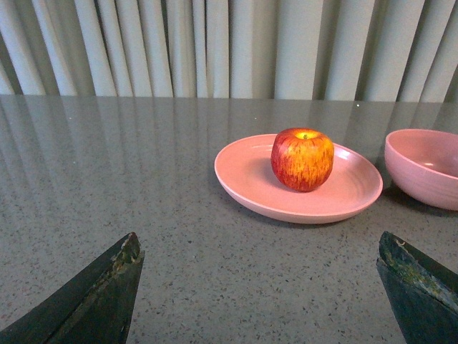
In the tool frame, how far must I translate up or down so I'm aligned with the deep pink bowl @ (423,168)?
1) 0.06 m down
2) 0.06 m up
1)
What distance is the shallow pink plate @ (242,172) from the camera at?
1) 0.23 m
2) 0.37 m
2)
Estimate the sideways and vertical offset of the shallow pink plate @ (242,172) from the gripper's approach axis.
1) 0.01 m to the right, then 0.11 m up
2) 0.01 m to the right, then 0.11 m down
2)
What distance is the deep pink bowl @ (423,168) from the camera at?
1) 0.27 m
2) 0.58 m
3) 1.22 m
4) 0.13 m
1)
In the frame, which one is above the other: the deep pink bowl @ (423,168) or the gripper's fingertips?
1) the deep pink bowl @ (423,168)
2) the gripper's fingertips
1)
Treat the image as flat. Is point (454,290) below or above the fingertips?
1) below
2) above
1)
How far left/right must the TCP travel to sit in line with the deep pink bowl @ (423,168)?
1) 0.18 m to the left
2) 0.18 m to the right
2)
